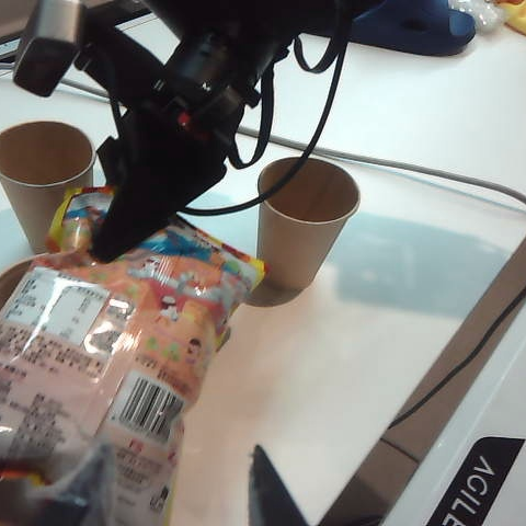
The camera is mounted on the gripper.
The bag at (111,361) sits on which side of the fingers, left or right?
Left.
Tell me the along-axis distance from the gripper's tips to the bag at (111,361).
Roughly 0.114 m.
